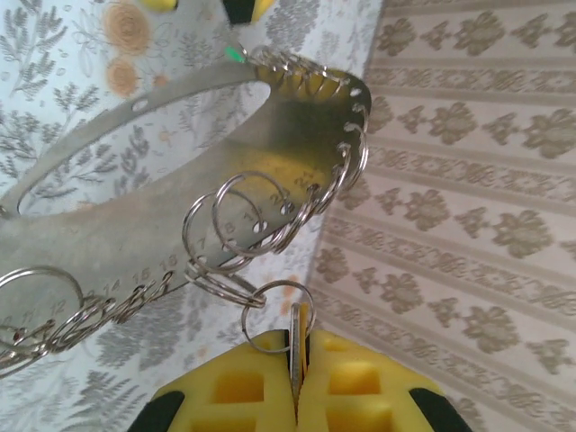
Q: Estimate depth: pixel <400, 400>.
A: 59 mm
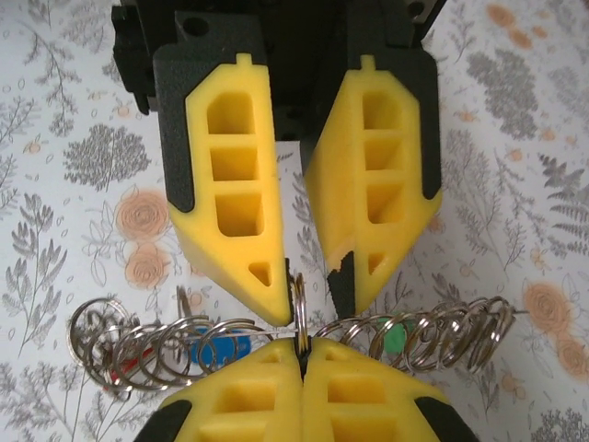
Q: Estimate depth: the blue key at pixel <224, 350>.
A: 227 mm
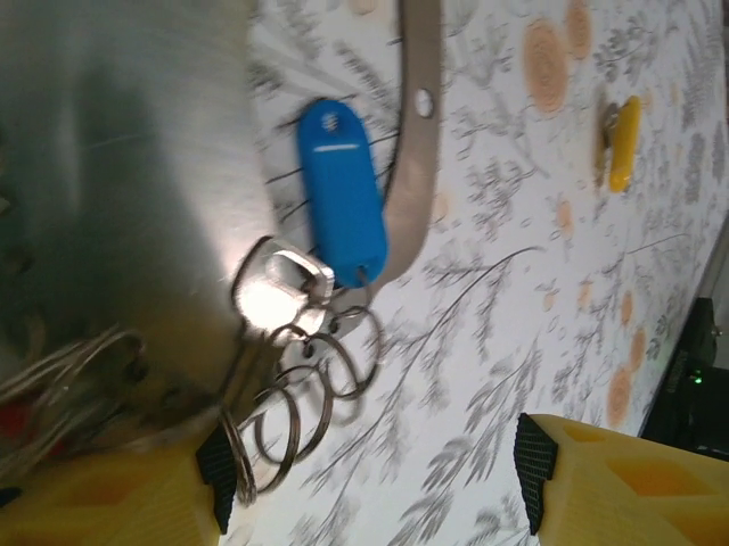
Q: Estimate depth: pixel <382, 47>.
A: 126 mm
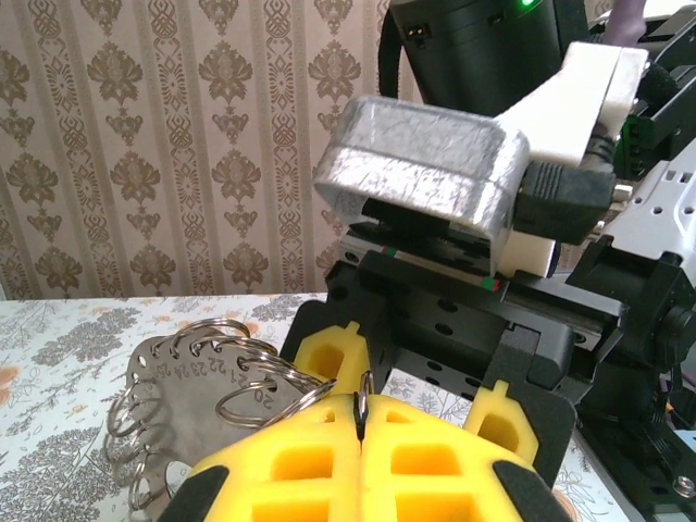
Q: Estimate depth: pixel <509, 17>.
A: 140 mm
